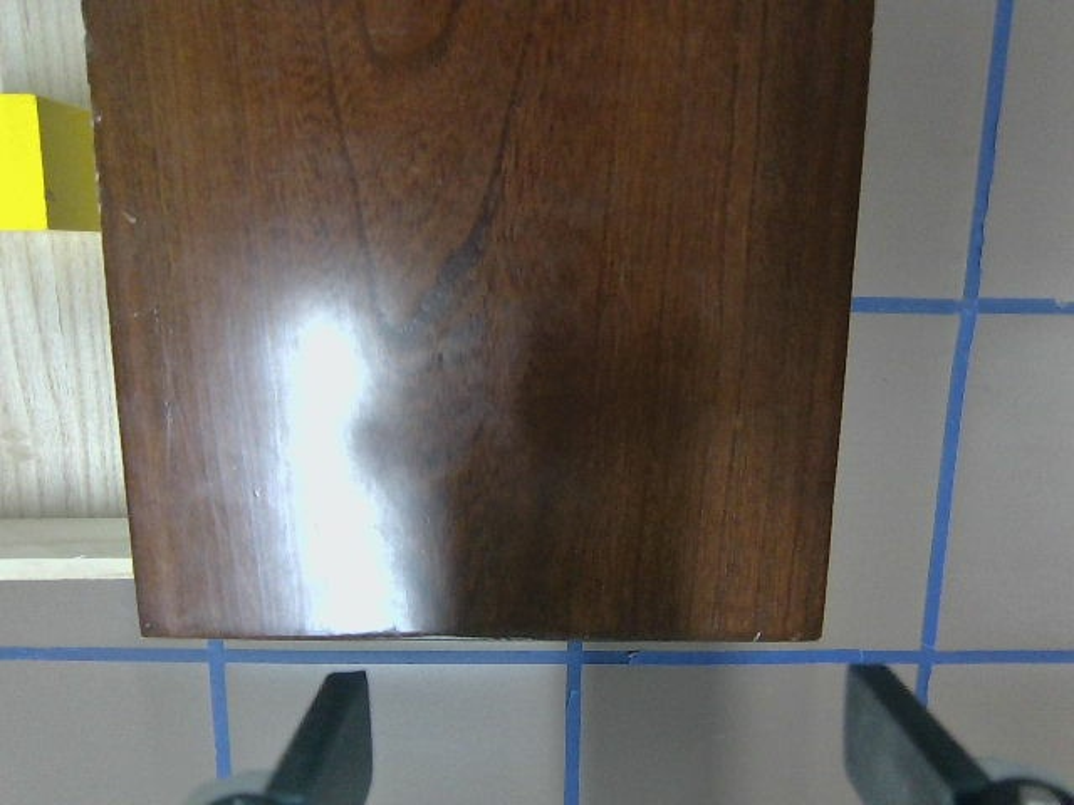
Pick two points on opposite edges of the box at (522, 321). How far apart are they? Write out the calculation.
True size ≈ 25.5 cm
Edge pixels: (111, 321), (846, 321)
Apparent size = 846 − 111 = 735 px
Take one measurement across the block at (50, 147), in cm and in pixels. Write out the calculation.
True size ≈ 5.0 cm
Edge pixels: (50, 99), (50, 228)
Apparent size = 228 − 99 = 129 px
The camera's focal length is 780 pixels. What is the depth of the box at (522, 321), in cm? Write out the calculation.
Depth = focal length × true size / apparent size = 780 × 25.5 / 735 = 27.1 cm
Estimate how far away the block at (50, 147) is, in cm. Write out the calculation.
Depth = focal length × true size / apparent size = 780 × 5.0 / 129 = 30.2 cm
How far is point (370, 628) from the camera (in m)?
0.29
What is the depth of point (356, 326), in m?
0.27
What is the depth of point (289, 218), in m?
0.26
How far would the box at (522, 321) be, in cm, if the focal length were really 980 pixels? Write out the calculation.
Depth = focal length × true size / apparent size = 980 × 25.5 / 735 = 34.0 cm
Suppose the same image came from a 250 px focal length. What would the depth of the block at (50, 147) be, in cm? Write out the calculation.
Depth = focal length × true size / apparent size = 250 × 5.0 / 129 = 9.7 cm
